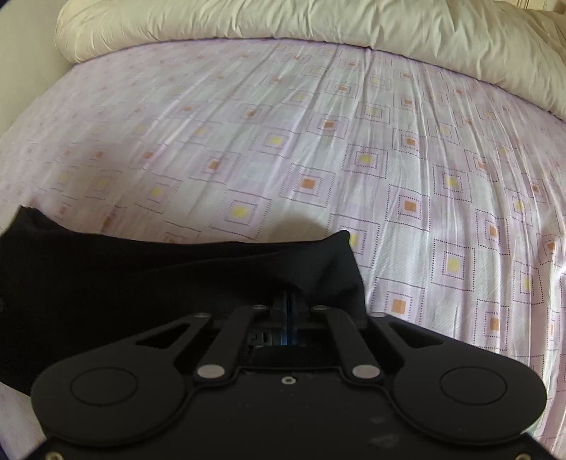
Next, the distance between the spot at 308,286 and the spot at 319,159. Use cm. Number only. 12.6
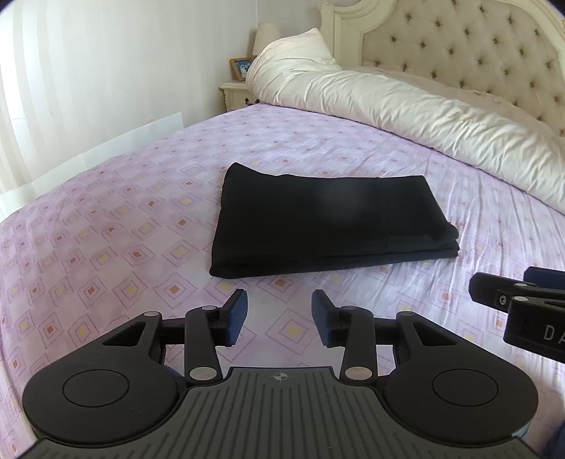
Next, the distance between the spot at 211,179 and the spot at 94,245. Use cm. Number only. 22.2
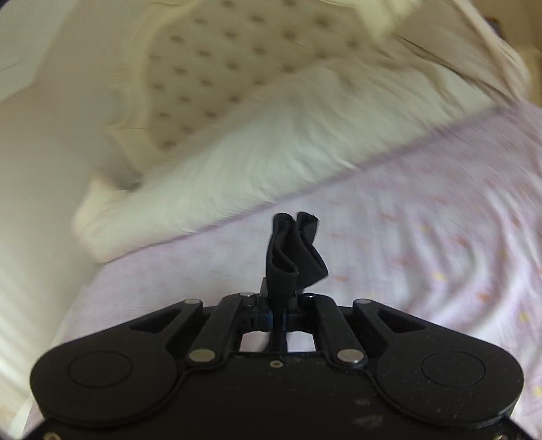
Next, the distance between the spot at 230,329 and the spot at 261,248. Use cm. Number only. 39.4
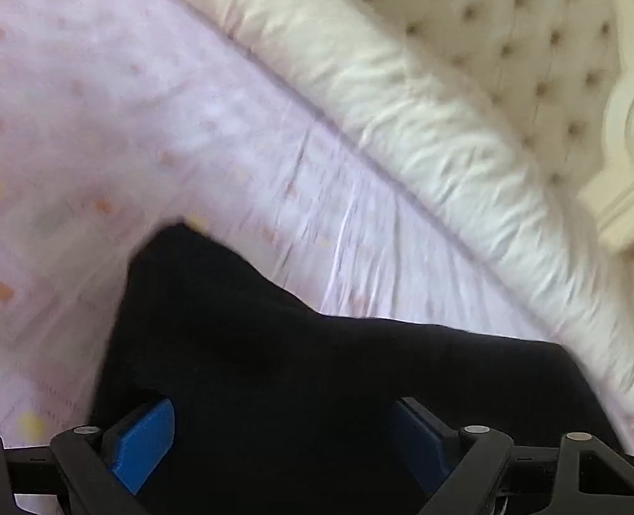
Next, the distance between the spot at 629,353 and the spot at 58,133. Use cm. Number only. 88.5
